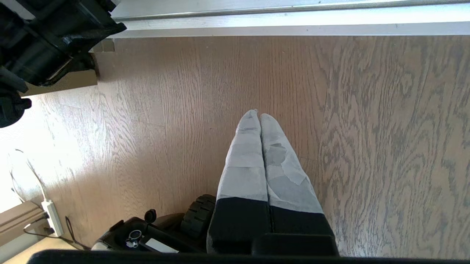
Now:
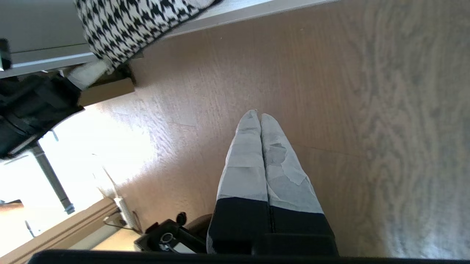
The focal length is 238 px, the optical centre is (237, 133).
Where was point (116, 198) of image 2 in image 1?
[44, 202]
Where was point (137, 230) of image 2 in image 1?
[66, 238]
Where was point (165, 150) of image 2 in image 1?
[124, 148]
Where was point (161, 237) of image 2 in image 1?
[129, 234]
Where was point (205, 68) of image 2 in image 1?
[185, 71]
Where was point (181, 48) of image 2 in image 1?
[162, 50]
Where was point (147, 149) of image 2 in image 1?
[100, 146]
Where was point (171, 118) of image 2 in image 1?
[137, 116]
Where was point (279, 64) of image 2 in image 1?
[259, 78]
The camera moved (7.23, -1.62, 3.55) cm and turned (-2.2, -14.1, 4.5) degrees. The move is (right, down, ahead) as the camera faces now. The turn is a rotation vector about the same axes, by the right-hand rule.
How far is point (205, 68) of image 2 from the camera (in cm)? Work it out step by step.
Same point in image 1: (185, 71)
Lens distortion: small
Corrected for the turn = (185, 71) rotated by (2.2, 14.1, -4.5) degrees = (239, 65)
Shift in x = 239 - 205 = 34 px
Pixels from centre = 239 - 237 = 2 px
Depth = (focal length * move right - pixels from centre * move ahead) / shift = (238 * 7.23 - 2 * 3.55) / 34 = (1720.74 - 7.1) / 34 = 1713.64 / 34 = 50.4 cm
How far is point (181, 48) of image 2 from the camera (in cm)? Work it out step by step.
Same point in image 1: (162, 50)
Lens distortion: small
Corrected for the turn = (162, 50) rotated by (2.2, 14.1, -4.5) degrees = (216, 48)
Shift in x = 216 - 181 = 35 px
Pixels from centre = 216 - 237 = -21 px
Depth = (focal length * move right - pixels from centre * move ahead) / shift = (238 * 7.23 - (-21) * 3.55) / 35 = (1720.74 - (-74.55)) / 35 = 1795.29 / 35 = 51.3 cm
